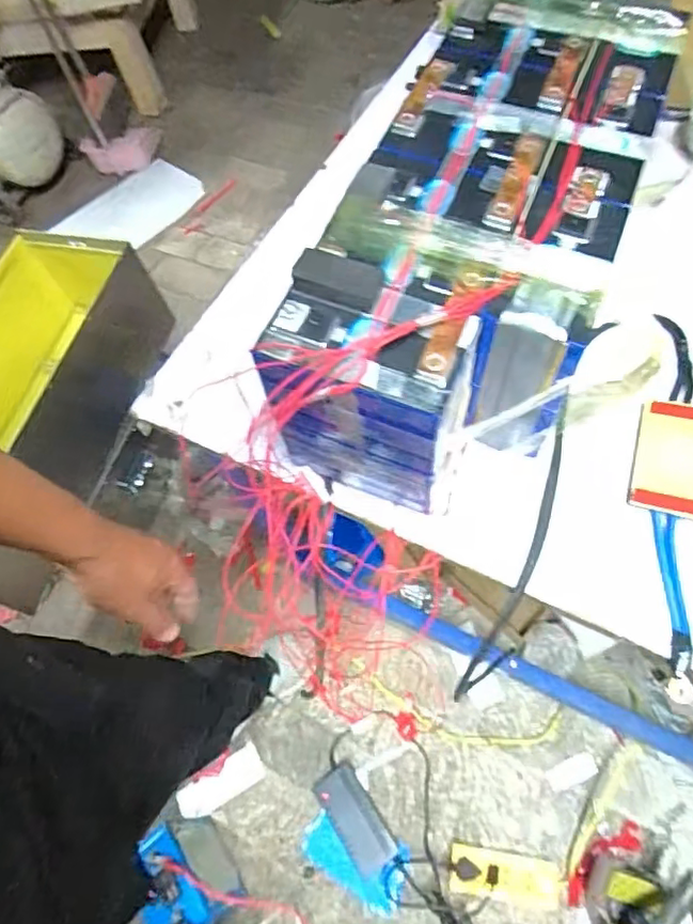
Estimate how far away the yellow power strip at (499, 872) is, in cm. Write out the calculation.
Edge pixels: (448, 865), (563, 890)
Real size ≈ 19.3 cm
Size in the image = √((563 − 448)² + (890 − 865)²) = 118 px
Focal length ≈ 630 px
Distance = focal length × real size / size in the image = 630 × 19.3 / 118 = 103.0 cm
